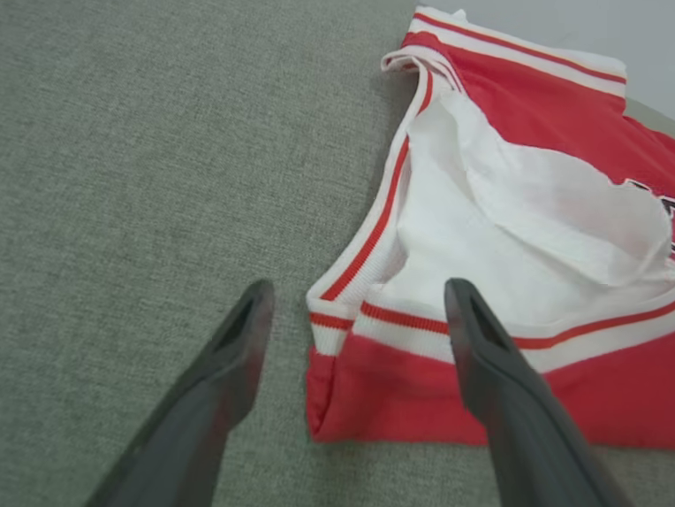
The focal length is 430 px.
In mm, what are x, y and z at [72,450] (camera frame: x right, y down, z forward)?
(-64, 48, 105)

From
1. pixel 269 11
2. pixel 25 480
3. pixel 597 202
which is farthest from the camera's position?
pixel 269 11

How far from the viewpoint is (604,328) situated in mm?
149

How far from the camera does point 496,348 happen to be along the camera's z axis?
0.08 m

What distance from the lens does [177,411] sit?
71mm

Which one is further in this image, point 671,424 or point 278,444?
point 671,424

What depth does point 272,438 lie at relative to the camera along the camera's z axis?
11.8 cm

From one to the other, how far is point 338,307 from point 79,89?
0.12 meters

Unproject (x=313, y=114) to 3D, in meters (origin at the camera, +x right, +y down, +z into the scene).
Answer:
(-0.010, -0.059, 0.184)

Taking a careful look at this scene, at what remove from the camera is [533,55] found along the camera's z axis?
0.25m

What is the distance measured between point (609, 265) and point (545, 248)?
26 millimetres

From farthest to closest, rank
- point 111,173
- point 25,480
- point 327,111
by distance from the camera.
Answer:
1. point 327,111
2. point 111,173
3. point 25,480

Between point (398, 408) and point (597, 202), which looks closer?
point (398, 408)

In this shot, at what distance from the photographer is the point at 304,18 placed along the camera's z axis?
0.769 feet

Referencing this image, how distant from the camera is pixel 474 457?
128 millimetres

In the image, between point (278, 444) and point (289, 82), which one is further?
point (289, 82)

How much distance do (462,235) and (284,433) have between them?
86 millimetres

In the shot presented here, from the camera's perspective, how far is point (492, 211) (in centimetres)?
16.1

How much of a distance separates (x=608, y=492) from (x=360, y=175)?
135 mm

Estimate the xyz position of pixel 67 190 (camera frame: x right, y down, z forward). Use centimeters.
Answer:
(-8.2, -1.9, 13.4)

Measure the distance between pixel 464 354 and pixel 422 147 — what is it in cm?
9.9

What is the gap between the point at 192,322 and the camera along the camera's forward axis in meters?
0.12

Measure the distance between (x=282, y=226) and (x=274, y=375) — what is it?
50 mm
